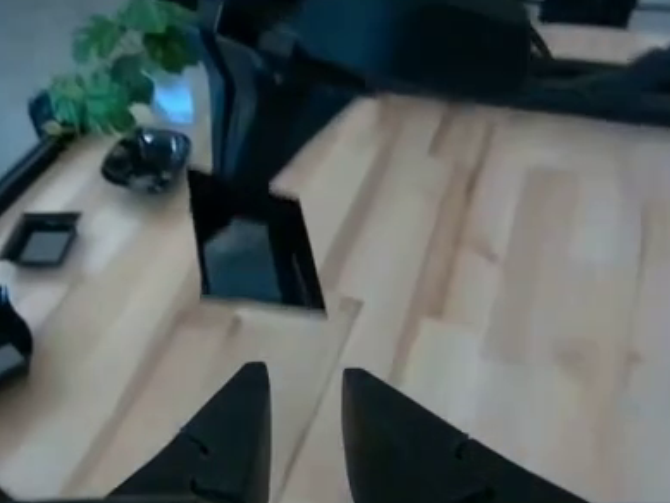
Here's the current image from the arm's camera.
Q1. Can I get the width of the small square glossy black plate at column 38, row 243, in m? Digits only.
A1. 0.06

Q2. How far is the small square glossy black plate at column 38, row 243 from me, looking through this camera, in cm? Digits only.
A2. 50

